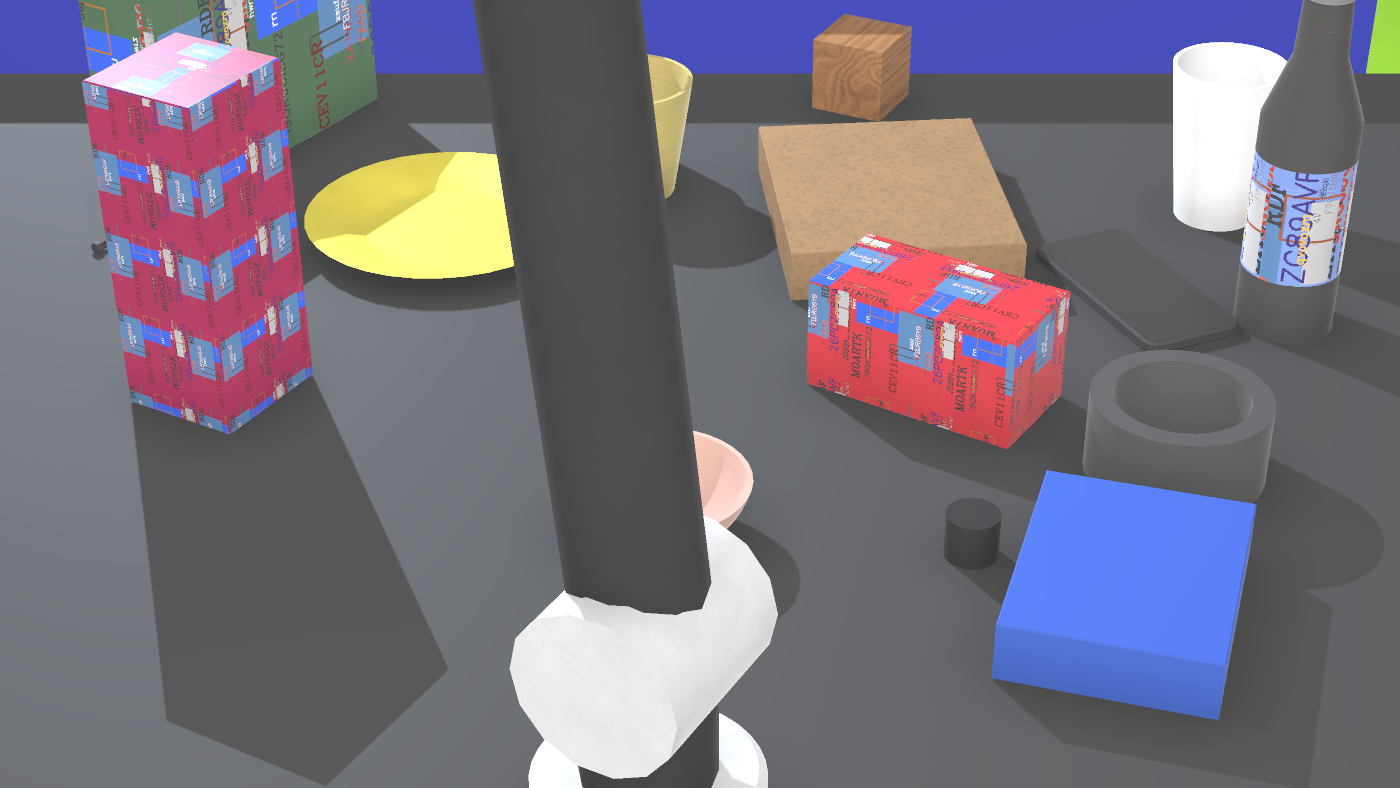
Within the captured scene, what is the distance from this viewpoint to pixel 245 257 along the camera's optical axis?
4.296 feet

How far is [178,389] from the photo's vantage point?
4.410 ft

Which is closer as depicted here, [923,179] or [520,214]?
[520,214]

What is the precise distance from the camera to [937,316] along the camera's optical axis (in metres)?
1.312

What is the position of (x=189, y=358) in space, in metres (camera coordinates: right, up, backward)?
(-0.290, 0.020, -1.327)

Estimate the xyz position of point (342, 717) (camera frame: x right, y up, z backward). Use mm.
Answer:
(-172, -156, -1126)

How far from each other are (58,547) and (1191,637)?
23.33 inches

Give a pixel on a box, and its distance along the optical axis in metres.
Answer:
[1126, 594], 1.152 metres

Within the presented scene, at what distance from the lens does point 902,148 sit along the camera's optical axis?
1582 mm

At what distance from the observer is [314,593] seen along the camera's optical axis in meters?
1.212

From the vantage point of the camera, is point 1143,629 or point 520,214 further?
point 1143,629

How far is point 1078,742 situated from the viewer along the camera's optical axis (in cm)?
110.9

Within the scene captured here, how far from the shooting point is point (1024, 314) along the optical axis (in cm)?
131.4

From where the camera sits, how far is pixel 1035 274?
1501 millimetres

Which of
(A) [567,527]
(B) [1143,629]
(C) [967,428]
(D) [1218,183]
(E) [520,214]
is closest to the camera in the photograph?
(E) [520,214]

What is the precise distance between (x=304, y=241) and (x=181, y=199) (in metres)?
0.275

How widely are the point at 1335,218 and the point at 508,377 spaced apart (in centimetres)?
49.9

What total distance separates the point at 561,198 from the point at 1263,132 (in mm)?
637

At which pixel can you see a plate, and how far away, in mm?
(416,217), 1562 mm
